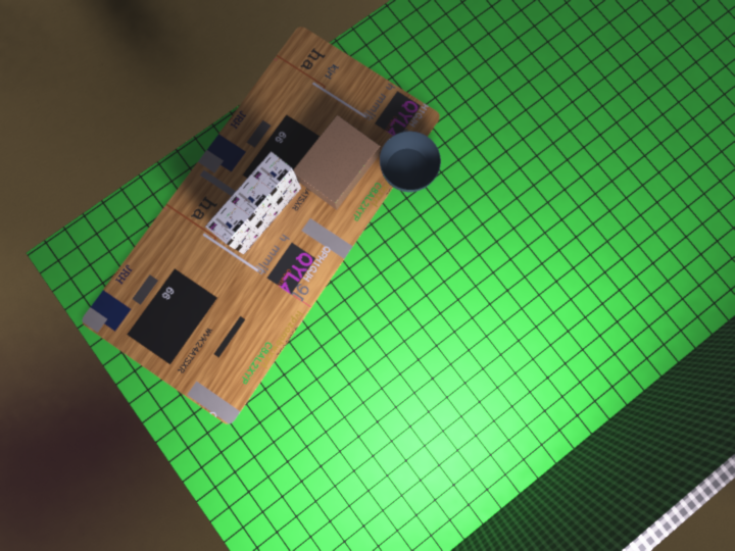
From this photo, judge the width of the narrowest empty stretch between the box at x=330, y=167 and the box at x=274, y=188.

0.6 cm

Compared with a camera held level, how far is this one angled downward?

84 degrees

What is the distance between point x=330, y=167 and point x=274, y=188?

11.8 cm

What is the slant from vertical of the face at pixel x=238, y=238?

1 degree

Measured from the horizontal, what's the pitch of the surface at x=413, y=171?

0 degrees

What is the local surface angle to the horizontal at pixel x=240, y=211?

0 degrees

